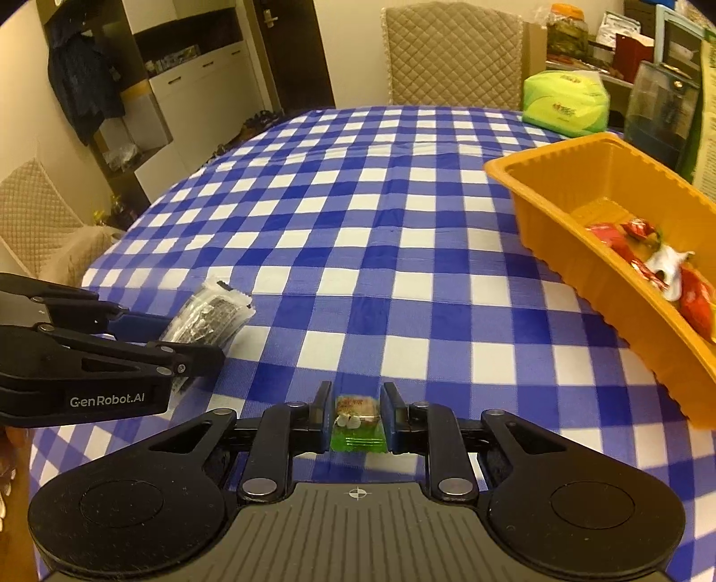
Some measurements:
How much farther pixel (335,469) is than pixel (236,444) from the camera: 8.3 cm.
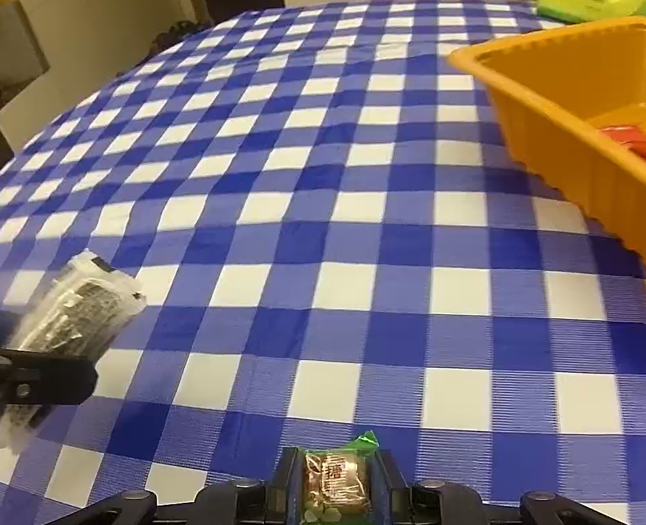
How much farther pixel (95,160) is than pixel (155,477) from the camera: 20.8 cm.
